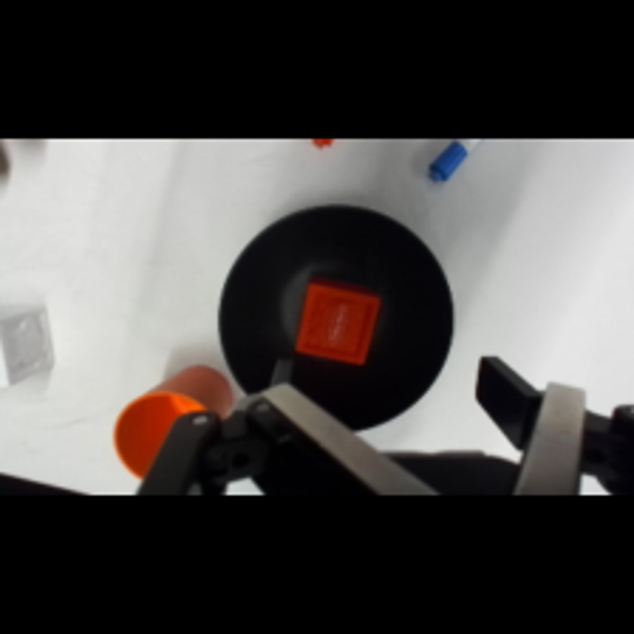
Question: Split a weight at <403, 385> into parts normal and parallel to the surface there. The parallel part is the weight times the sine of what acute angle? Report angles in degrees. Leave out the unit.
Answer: 66

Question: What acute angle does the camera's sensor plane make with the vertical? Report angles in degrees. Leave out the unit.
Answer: 78

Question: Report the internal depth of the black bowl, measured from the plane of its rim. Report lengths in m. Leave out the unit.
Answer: 0.06

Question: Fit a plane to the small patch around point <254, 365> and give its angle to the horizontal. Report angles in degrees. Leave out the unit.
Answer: 64

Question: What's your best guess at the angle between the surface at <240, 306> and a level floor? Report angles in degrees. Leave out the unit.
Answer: 63

